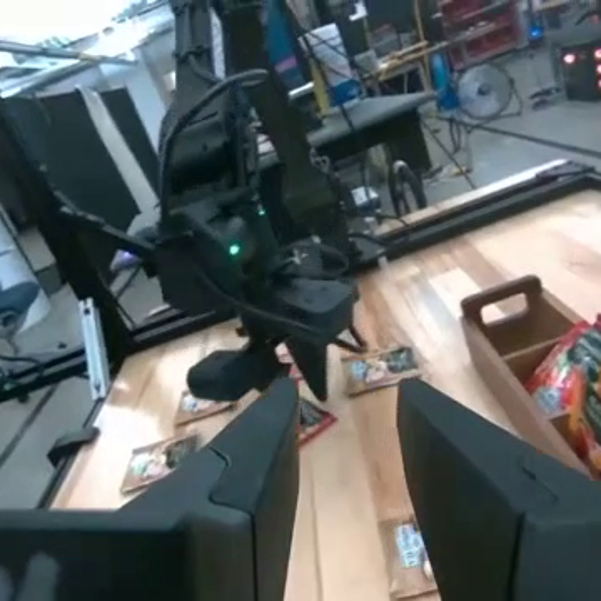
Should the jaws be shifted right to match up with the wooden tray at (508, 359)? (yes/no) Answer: yes
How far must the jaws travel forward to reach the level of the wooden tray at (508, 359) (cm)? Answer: approximately 27.0 centimeters
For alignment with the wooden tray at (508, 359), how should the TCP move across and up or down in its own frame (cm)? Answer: 14.7 centimeters right, 12.5 centimeters down
